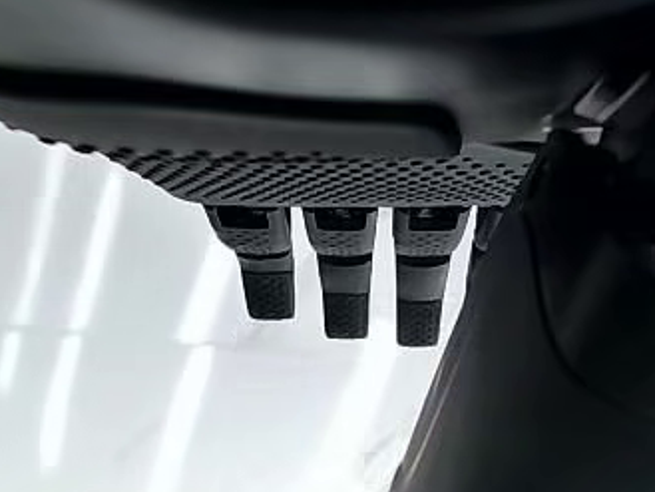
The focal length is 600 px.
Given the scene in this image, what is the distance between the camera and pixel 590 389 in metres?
0.058

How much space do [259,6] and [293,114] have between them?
12 mm

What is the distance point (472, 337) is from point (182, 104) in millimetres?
41

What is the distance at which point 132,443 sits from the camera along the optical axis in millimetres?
808

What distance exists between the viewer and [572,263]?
0.190 feet

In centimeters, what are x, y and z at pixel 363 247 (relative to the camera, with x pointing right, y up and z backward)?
(0.9, -0.1, -15.1)

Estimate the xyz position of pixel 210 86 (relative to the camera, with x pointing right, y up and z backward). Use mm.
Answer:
(-12, 16, -66)

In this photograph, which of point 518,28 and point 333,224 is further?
point 333,224

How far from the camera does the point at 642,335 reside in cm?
5.4

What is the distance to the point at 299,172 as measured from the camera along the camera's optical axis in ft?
0.286

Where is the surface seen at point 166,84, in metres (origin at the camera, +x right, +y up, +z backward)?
(-0.016, 0.016, -0.068)

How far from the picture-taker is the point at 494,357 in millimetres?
66

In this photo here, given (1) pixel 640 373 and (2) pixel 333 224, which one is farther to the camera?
(2) pixel 333 224

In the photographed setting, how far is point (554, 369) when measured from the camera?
0.061m

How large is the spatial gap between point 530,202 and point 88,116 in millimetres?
51

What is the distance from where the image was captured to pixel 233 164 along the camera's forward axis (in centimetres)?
8.4

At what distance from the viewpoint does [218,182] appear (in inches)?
3.61

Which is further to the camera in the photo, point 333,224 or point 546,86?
point 333,224

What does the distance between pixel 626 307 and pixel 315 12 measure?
1.55 inches

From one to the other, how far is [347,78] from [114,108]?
2.8 cm
